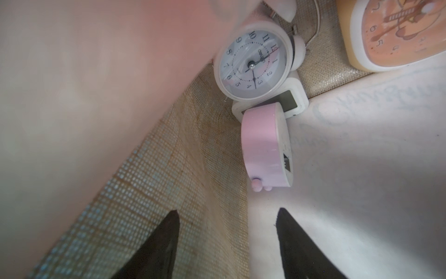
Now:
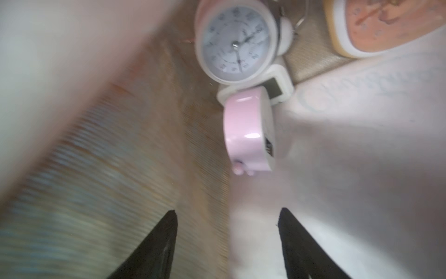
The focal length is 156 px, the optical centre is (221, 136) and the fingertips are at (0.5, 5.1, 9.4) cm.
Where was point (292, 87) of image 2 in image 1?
[307, 101]
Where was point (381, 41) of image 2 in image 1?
[398, 56]
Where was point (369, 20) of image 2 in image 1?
[386, 36]
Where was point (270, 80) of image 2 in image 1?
[285, 94]
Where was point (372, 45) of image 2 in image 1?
[390, 60]
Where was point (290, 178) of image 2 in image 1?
[309, 193]
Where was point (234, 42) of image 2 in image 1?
[251, 62]
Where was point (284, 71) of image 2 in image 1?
[299, 84]
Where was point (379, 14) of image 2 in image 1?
[396, 30]
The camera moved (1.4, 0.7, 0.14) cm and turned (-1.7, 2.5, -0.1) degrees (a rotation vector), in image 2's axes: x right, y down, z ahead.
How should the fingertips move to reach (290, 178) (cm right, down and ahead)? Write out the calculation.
Match in image 1: (309, 193)
Lens distortion: small
Without the rotation = (309, 193) rotated by (1.7, -2.5, 0.1) degrees = (299, 187)
Disparity in x = 299 − 290 = 9 px, too small to triangulate
Depth ≈ 17.0 cm
Right of the camera ≈ 7.5 cm
Down from the camera ≈ 4.3 cm
Offset = (right, down, depth) − fingertips = (7.5, 4.3, 17.0) − (0.5, 5.1, 9.4) = (7.0, -0.8, 7.6) cm
Would closing now pinch that exact spot? no
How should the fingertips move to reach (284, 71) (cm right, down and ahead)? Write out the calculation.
Match in image 1: (299, 84)
Lens distortion: small
Without the rotation = (299, 84) rotated by (1.7, -2.5, 0.1) degrees = (292, 80)
Disparity in y = 80 − 71 = 9 px, too small to triangulate
Depth ≈ 16.3 cm
Right of the camera ≈ 6.6 cm
Down from the camera ≈ -6.4 cm
Offset = (right, down, depth) − fingertips = (6.6, -6.4, 16.3) − (0.5, 5.1, 9.4) = (6.1, -11.5, 6.9) cm
Would closing now pinch that exact spot? no
